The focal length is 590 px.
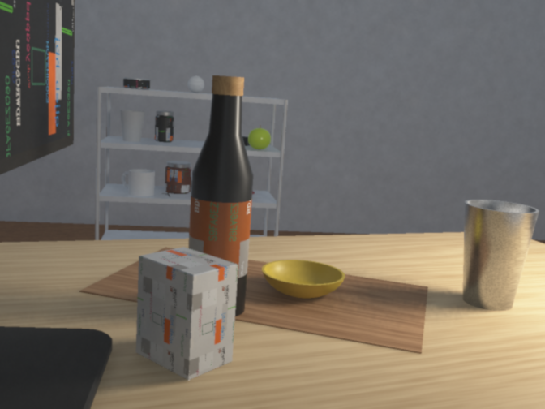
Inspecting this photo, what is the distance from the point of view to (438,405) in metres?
0.445

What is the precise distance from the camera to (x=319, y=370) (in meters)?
0.487

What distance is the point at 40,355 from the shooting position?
1.493 feet

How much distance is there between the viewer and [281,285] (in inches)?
24.89

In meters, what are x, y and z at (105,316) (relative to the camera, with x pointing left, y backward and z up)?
(0.160, -0.565, -0.107)

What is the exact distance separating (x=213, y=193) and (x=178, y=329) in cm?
14.5

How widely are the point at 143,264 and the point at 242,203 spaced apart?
0.411 ft

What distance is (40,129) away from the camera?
0.535m

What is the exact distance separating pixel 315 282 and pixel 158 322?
264 millimetres

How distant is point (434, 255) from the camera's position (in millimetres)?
886

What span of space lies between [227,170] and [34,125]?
6.83 inches

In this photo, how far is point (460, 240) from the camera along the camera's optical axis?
99.4cm

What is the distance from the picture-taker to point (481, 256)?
0.654 meters

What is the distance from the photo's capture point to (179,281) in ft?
1.472

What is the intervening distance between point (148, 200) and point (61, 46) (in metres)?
1.322

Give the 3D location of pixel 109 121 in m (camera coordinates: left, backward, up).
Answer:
(0.569, -2.062, 0.289)

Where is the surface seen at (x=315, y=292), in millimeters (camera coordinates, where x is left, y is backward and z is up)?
(-45, -631, -93)
